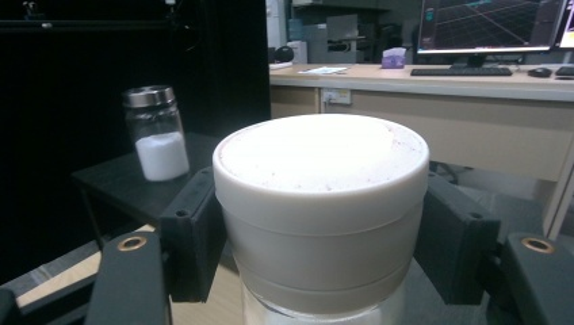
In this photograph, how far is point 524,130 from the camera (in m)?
1.115

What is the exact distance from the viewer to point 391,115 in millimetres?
1399

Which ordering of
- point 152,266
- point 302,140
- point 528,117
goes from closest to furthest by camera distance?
point 152,266, point 302,140, point 528,117

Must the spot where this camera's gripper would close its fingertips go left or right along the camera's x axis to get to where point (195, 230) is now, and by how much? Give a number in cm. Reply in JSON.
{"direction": "left", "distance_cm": 3.1}

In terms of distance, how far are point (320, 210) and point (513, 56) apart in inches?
68.87

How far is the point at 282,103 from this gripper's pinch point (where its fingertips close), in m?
1.689

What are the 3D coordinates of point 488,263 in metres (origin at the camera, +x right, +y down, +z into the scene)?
(0.048, 0.024, 0.070)

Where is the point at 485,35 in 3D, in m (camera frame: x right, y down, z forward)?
(0.911, -0.580, 1.338)

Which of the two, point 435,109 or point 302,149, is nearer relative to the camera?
point 302,149

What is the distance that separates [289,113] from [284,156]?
171.3 centimetres

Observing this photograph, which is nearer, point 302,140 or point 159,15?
point 302,140

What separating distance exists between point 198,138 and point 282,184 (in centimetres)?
44.8

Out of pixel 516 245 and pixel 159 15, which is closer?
pixel 516 245

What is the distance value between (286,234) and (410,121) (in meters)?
1.428

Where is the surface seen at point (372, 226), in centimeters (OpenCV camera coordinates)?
(1.9, 1.4, 6.4)

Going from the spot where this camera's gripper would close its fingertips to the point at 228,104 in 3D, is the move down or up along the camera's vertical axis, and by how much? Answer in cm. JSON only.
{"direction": "up", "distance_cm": 27.5}

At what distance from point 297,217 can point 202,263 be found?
3.1cm

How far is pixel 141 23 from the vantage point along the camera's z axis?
1.208 meters

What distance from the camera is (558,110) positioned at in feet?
3.397

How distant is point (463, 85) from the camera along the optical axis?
1.166m

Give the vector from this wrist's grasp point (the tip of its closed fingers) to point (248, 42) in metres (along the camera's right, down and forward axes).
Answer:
(-0.175, -0.533, 1.180)

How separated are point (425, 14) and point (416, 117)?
1.794 feet

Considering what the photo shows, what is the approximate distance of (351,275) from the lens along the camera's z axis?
0.226 feet

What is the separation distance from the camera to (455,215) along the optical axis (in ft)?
0.240

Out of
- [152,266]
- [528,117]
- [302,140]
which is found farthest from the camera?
[528,117]

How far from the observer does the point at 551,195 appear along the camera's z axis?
1159 mm

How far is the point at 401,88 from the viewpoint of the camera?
1316 mm
